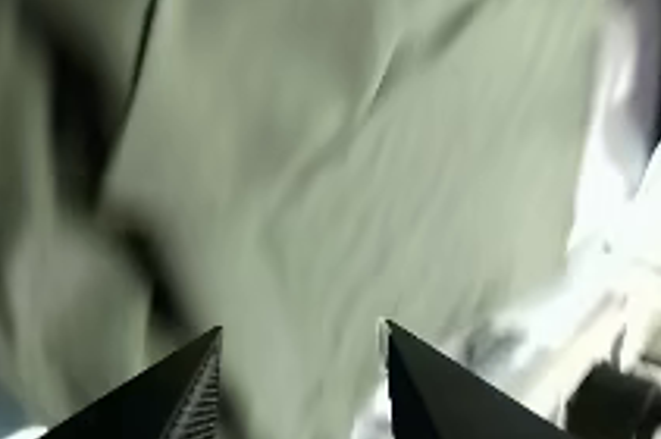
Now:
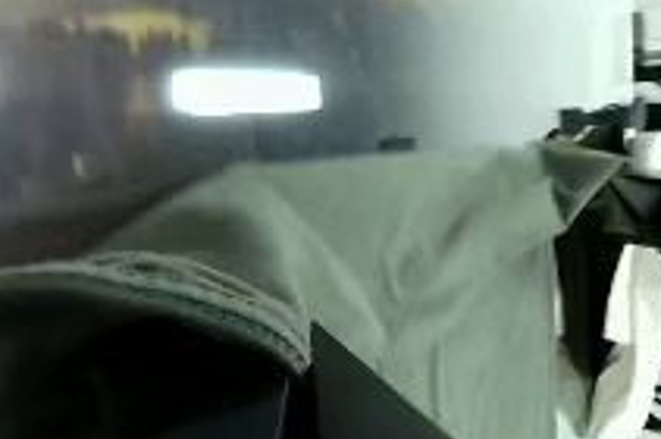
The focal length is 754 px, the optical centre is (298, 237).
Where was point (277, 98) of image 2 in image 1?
out of view
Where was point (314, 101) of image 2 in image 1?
out of view
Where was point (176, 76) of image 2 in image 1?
out of view
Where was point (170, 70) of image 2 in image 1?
out of view
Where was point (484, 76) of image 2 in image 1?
out of view
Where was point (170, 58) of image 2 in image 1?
out of view
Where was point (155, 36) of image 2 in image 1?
out of view
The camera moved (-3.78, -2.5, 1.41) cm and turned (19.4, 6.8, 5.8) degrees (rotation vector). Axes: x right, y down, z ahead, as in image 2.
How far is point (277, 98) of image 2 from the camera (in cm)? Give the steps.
Same point in image 1: out of view, so can't triangulate
Depth by eye ≈ 32.1 cm
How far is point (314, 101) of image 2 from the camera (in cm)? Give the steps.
Same point in image 1: out of view, so can't triangulate
Depth by eye ≈ 34.6 cm
